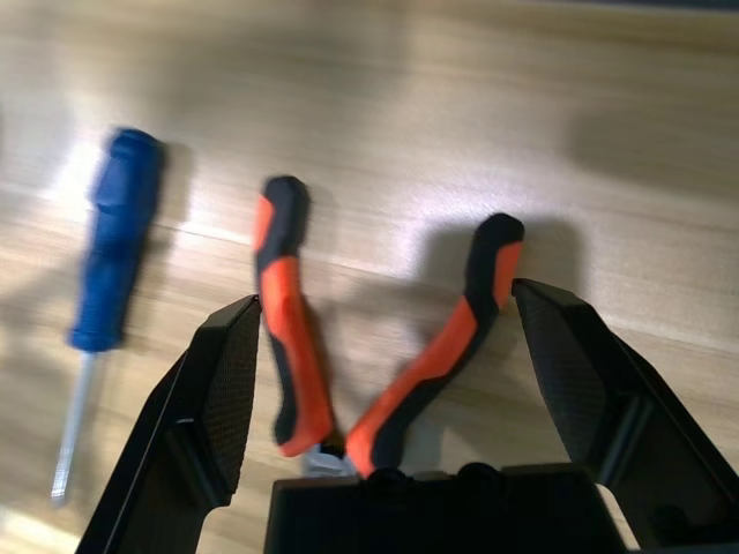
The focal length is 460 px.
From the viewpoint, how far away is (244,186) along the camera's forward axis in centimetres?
19.2

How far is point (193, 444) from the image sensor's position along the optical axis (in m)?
0.082

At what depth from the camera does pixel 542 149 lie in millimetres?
169

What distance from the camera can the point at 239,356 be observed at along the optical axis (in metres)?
0.108

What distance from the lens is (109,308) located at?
184 mm

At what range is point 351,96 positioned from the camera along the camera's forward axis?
0.601 ft

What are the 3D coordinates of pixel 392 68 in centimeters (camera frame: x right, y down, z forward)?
(1.2, -8.2, 18.0)

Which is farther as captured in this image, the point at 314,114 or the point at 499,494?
the point at 314,114

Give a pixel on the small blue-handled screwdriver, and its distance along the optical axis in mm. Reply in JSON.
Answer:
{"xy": [104, 289], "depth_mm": 182}

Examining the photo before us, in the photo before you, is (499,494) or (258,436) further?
(258,436)

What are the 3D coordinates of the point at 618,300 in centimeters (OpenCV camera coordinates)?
(9.3, 0.8, 16.4)

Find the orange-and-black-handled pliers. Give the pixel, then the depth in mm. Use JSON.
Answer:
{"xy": [400, 399], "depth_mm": 161}

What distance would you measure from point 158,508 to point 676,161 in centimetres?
18.5

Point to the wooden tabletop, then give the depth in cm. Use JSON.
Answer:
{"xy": [485, 104], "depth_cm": 17.3}

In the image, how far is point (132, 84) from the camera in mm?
201

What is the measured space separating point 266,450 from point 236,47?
170 mm

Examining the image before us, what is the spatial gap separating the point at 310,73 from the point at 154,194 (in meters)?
0.083

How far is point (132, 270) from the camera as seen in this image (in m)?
0.193

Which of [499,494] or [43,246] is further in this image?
[43,246]
